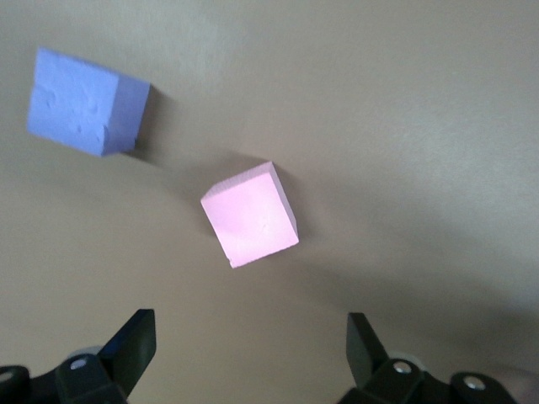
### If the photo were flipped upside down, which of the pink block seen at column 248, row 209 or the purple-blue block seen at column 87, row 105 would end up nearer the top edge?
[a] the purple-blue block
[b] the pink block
b

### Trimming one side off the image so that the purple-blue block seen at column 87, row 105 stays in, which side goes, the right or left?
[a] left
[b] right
b

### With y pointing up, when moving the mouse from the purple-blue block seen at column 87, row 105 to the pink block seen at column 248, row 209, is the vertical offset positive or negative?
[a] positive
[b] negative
b

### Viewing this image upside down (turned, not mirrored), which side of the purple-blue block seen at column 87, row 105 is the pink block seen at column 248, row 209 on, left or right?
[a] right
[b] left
b

